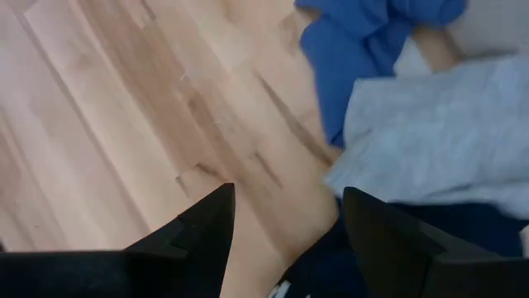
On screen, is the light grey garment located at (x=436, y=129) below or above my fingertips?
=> above
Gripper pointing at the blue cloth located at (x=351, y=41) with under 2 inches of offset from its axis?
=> nope
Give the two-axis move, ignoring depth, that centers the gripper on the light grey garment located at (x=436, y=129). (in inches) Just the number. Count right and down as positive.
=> +3.3, -0.6
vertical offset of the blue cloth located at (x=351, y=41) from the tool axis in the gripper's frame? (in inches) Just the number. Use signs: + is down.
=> -2.4
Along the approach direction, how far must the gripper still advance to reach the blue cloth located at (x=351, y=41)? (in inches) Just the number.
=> 4.0
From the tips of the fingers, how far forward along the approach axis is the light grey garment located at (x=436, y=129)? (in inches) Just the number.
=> 1.8
